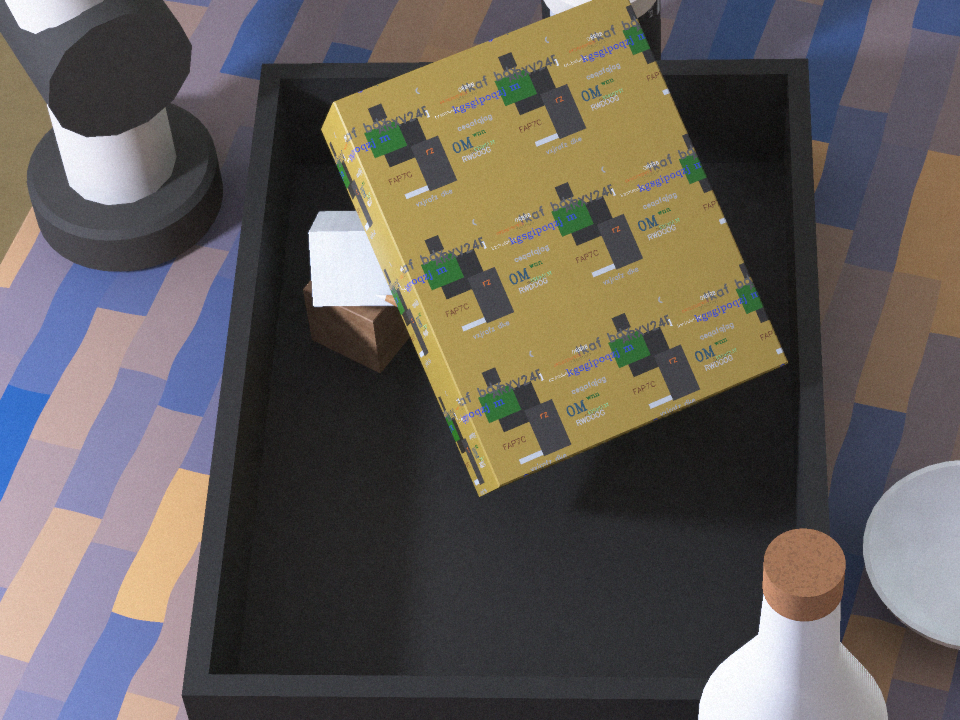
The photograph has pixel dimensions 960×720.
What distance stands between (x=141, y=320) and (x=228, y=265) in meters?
0.06

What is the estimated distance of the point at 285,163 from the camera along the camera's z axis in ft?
4.80

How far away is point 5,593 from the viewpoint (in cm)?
133.9

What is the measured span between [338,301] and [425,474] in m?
0.10

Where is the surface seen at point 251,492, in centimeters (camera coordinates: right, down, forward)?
(-11.7, 6.8, 134.2)

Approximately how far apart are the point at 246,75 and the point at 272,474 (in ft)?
0.96

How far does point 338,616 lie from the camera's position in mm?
1316

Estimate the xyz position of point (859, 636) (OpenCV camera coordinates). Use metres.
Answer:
(0.187, 0.136, 1.295)

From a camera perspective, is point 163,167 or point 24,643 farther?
point 163,167

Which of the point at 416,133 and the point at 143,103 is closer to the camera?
the point at 416,133

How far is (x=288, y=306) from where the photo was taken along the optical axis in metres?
1.44

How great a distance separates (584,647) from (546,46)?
0.971 feet

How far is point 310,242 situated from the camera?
134.1 cm

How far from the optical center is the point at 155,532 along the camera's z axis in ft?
4.45

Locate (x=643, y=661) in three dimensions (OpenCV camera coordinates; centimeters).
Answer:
(8.0, 14.8, 129.0)

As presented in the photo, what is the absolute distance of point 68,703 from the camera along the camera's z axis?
129.8 cm

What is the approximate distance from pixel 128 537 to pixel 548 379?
0.812 feet

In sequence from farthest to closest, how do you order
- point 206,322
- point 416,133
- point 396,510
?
point 206,322
point 396,510
point 416,133

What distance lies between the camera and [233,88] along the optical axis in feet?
5.07

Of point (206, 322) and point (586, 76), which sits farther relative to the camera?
point (206, 322)

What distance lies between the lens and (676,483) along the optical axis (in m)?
1.35

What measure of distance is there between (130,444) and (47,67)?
205 millimetres

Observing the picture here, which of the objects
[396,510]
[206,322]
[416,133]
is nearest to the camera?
[416,133]
